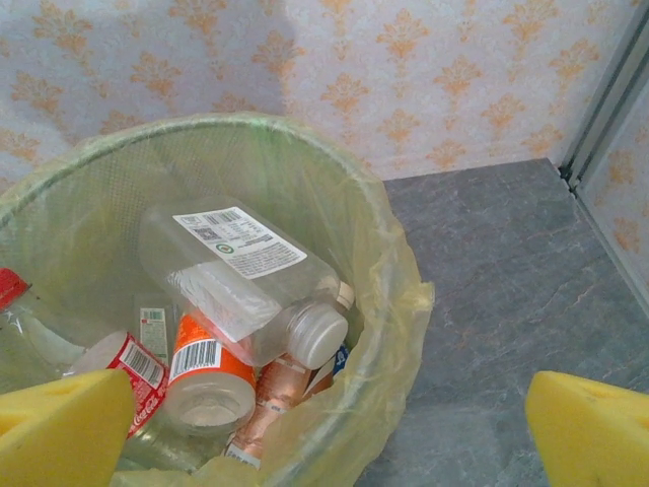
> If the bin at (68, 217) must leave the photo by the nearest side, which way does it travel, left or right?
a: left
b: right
a
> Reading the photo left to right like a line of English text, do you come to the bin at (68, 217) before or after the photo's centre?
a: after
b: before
b
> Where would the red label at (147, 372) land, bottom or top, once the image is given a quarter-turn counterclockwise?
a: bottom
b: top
a
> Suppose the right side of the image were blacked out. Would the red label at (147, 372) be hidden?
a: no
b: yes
a
